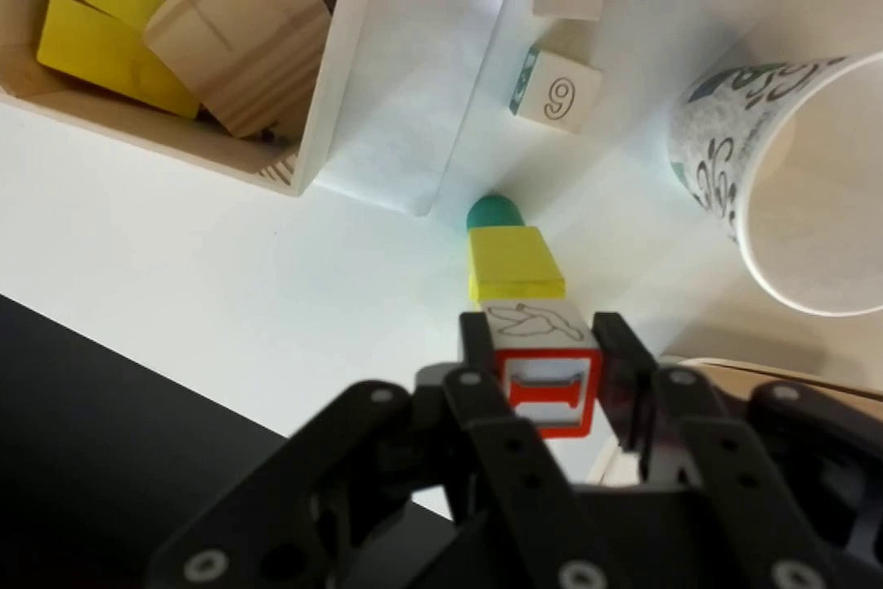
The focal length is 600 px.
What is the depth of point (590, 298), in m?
0.332
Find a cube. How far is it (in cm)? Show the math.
Pixel: (557, 88)
Endpoints: (519, 78), (593, 104)
Span in the image = √((593 - 519)² + (104 - 78)²) = 78 px
Actual span ≈ 3.4 cm
Distance from the camera = focal length × actual span / span in the image = 600 × 3.4 / 78 = 26.2 cm
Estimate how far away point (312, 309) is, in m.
0.336
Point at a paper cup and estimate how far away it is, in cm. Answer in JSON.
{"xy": [807, 148], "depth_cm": 27.9}
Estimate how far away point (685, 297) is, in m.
0.331
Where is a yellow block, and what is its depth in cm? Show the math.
Pixel: (513, 268)
Endpoints: (469, 264), (555, 261)
Span in the image = √((555 - 469)² + (264 - 261)²) = 86 px
Actual span ≈ 3.0 cm
Distance from the camera = focal length × actual span / span in the image = 600 × 3.0 / 86 = 20.9 cm
